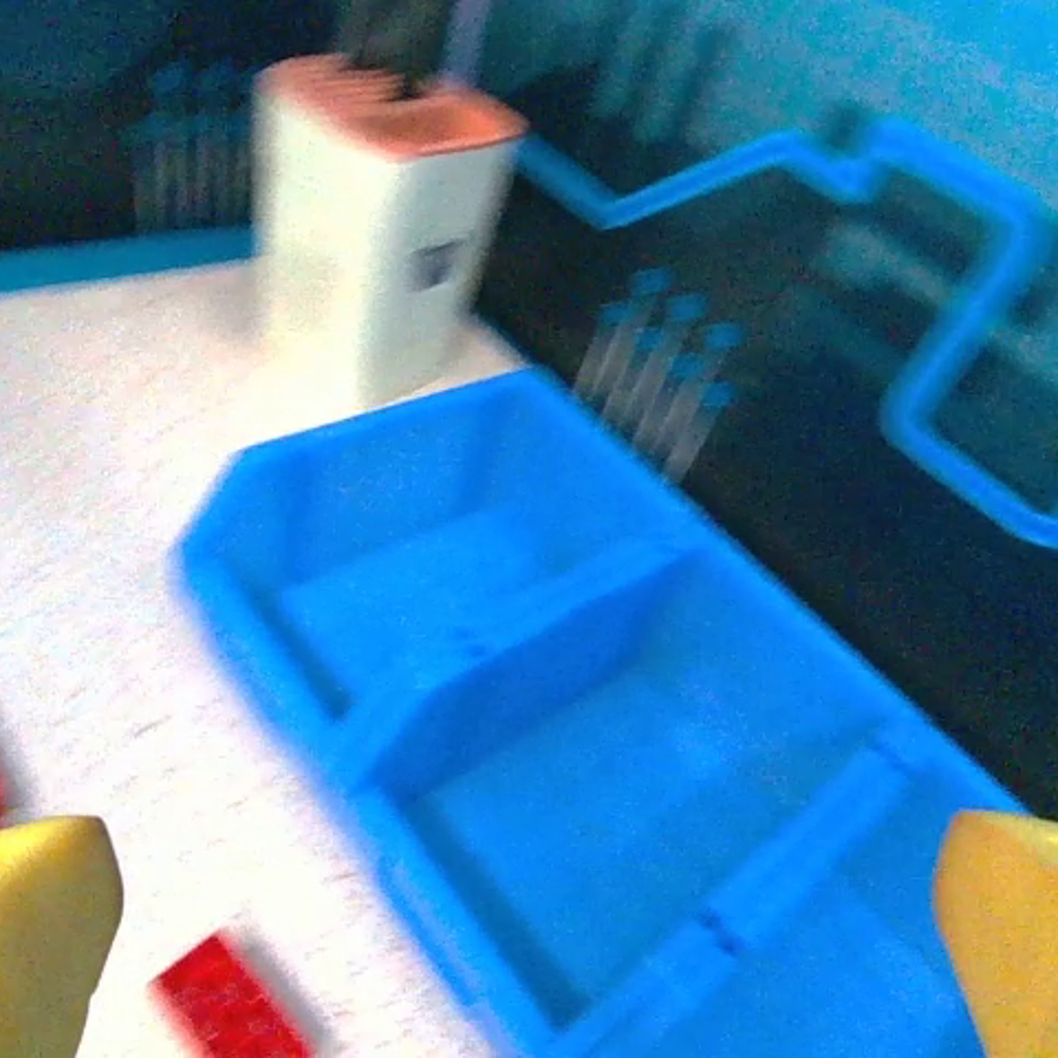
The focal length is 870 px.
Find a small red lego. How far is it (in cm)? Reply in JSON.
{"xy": [212, 997], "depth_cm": 34.1}
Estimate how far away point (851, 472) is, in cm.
57.4
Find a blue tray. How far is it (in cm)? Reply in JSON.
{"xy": [653, 814], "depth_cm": 47.1}
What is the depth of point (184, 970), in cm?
34.5
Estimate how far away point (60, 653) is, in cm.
45.1
